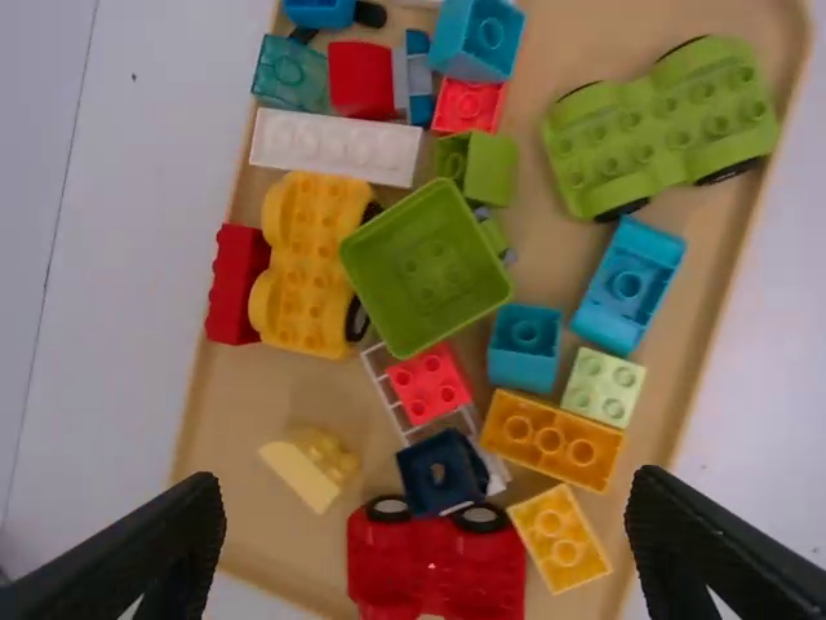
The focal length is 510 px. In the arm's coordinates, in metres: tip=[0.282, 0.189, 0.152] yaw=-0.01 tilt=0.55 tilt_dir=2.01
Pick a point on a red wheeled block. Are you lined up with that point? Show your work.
Red wheeled block: pixel (439, 568)
Spot straight below the gripper: (509, 394)
Offset right in the picture ≈ -0.037 m
Offset up in the picture ≈ -0.092 m
Picture right, in the arm's axes = (cos(yaw), sin(yaw)) = (cos(-0.01), sin(-0.01)) = (1.000, -0.010)
Picture up, in the arm's axes = (-sin(yaw), cos(yaw)) = (0.010, 1.000)
Move = offset right × picture right + offset up × picture up = -0.037 × (1.000, -0.010) + (-0.092) × (0.010, 1.000) = (-0.038, -0.092) m
Target = tip + move = (0.282, 0.189) + (-0.038, -0.092) = (0.244, 0.097) m
Distance to move = √((-0.038)² + (-0.092)²) = 0.100 m
Lined up (within 0.02 m)? 0.100 ≥ 0.02, so no
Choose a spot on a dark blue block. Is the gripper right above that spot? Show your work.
Dark blue block: pixel (442, 472)
Spot straight below the gripper: (509, 394)
Offset right in the picture ≈ -0.033 m
Offset up in the picture ≈ -0.038 m
Picture right, in the arm's axes = (cos(yaw), sin(yaw)) = (cos(-0.01), sin(-0.01)) = (1.000, -0.010)
Picture up, in the arm's axes = (-sin(yaw), cos(yaw)) = (0.010, 1.000)
Move = offset right × picture right + offset up × picture up = -0.033 × (1.000, -0.010) + (-0.038) × (0.010, 1.000) = (-0.033, -0.038) m
Target = tip + move = (0.282, 0.189) + (-0.033, -0.038) = (0.249, 0.151) m
Distance to move = √((-0.033)² + (-0.038)²) = 0.050 m
Lined up (within 0.02 m)? 0.050 ≥ 0.02, so no
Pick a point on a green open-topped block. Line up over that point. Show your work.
Green open-topped block: pixel (426, 270)
Spot straight below the gripper: (509, 394)
Offset right in the picture ≈ -0.040 m
Offset up in the picture ≈ 0.062 m
Picture right, in the arm's axes = (cos(yaw), sin(yaw)) = (cos(-0.01), sin(-0.01)) = (1.000, -0.010)
Picture up, in the arm's axes = (-sin(yaw), cos(yaw)) = (0.010, 1.000)
Move = offset right × picture right + offset up × picture up = -0.040 × (1.000, -0.010) + 0.062 × (0.010, 1.000) = (-0.039, 0.062) m
Target = tip + move = (0.282, 0.189) + (-0.039, 0.062) = (0.243, 0.251) m
Distance to move = √((-0.039)² + 0.062²) = 0.073 m
Lined up before the move (within 0.02 m)? 0.073 ≥ 0.02, so no
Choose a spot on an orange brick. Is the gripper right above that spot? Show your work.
Orange brick: pixel (554, 443)
Spot straight below the gripper: (509, 394)
Offset right in the picture ≈ 0.021 m
Offset up in the picture ≈ -0.024 m
Picture right, in the arm's axes = (cos(yaw), sin(yaw)) = (cos(-0.01), sin(-0.01)) = (1.000, -0.010)
Picture up, in the arm's axes = (-sin(yaw), cos(yaw)) = (0.010, 1.000)
Move = offset right × picture right + offset up × picture up = 0.021 × (1.000, -0.010) + (-0.024) × (0.010, 1.000) = (0.021, -0.024) m
Target = tip + move = (0.282, 0.189) + (0.021, -0.024) = (0.303, 0.165) m
Distance to move = √(0.021² + (-0.024)²) = 0.032 m
Lined up (within 0.02 m)? 0.032 ≥ 0.02, so no
